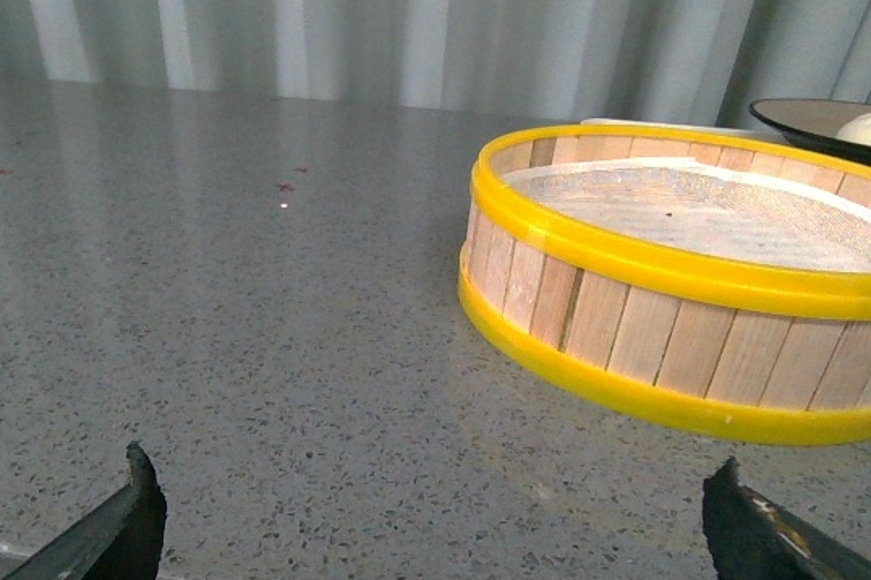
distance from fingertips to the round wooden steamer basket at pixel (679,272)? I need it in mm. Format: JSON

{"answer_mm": 156}

